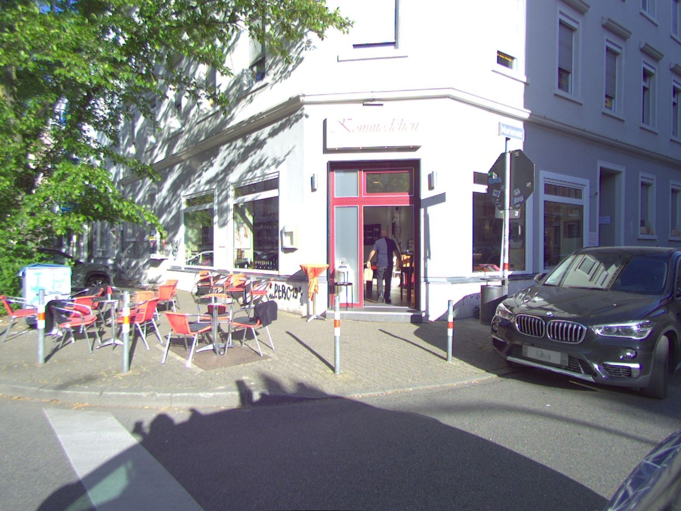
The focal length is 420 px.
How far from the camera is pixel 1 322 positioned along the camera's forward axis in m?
7.83

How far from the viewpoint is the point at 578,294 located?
17.4 feet

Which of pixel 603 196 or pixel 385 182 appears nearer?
pixel 385 182

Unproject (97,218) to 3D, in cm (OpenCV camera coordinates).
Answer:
(-565, -83, 950)

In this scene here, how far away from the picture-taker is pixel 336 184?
9313 mm

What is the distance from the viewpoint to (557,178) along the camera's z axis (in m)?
11.3

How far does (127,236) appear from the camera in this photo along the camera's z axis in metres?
18.7

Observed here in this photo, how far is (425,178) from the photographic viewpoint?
29.0ft

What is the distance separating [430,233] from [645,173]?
10199mm

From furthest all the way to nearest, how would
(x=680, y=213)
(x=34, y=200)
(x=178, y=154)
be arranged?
(x=680, y=213) → (x=178, y=154) → (x=34, y=200)

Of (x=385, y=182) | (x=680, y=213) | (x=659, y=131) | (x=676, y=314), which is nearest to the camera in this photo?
(x=676, y=314)

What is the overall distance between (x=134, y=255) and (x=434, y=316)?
14.5 metres

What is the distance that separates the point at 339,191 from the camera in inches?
367

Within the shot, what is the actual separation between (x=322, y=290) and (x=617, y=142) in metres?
10.1

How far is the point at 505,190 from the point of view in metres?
6.93

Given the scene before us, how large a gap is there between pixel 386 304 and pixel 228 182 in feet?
18.2

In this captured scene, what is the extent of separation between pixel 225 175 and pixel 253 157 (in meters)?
1.50

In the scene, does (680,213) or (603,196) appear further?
(680,213)

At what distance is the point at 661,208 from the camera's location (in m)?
15.1

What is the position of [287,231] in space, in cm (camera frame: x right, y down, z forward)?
(-122, -53, 956)

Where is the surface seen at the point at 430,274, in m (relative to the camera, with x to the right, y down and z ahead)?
(1.84, 0.38, 8.86)

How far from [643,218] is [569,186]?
369 cm

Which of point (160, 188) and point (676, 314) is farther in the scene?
point (160, 188)
